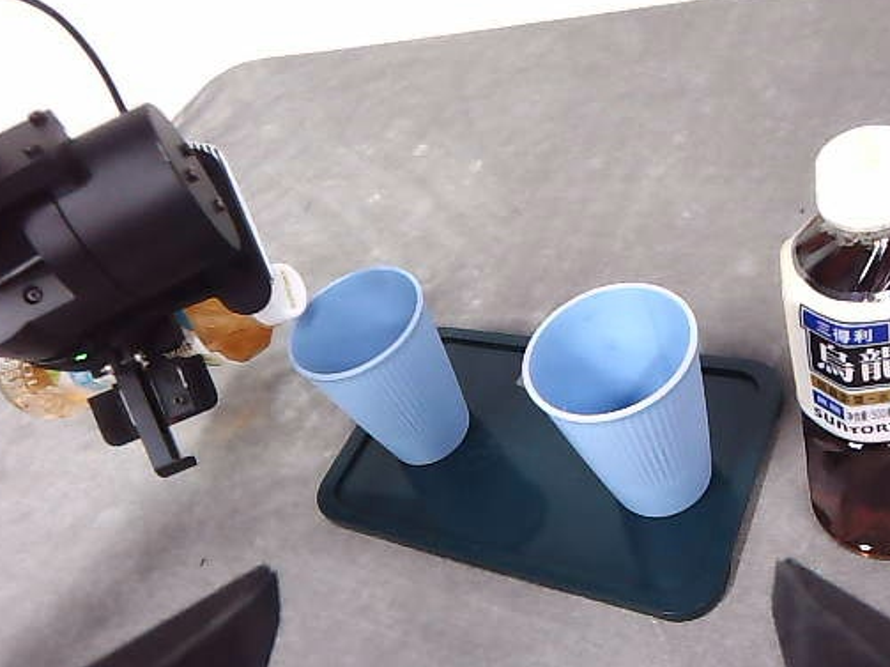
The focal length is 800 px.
Out of the bottle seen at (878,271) and the tray seen at (514,505), the one positioned closer to the gripper's fingertips is the bottle.
To place the white cap seen at (871,168) at the tray seen at (514,505), the robot would have to move it horizontally to the left in the image.
Compared with the tray seen at (514,505), the white cap seen at (871,168) is, in distance from the camera, closer.
Vertical direction in the photo, the tray seen at (514,505) to the white cap seen at (871,168): up.
